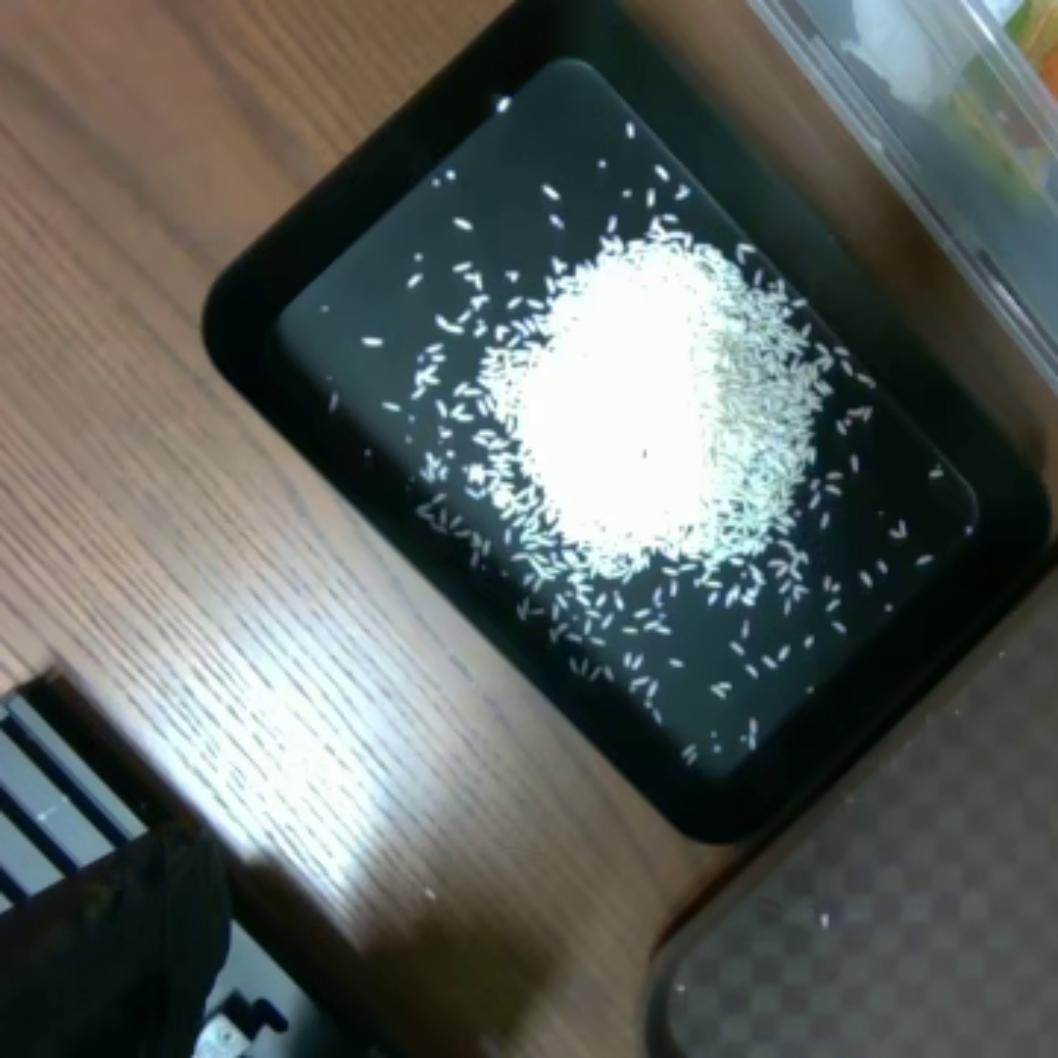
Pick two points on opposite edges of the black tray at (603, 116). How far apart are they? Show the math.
Physical span ~ 30.2 cm
Edges: (370, 138), (906, 703)
Span in the image = sqrt((906 - 370)**2 + (703 - 138)**2) = 779 px
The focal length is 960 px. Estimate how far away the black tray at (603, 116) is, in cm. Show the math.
Distance = focal length * physical span / span in the image = 960 * 30.2 / 779 = 37.2 cm
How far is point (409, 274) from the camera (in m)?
0.360
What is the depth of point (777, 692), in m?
0.383
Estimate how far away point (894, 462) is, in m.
0.384
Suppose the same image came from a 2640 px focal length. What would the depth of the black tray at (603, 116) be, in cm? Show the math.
Distance = focal length * physical span / span in the image = 2640 * 30.2 / 779 = 102.3 cm
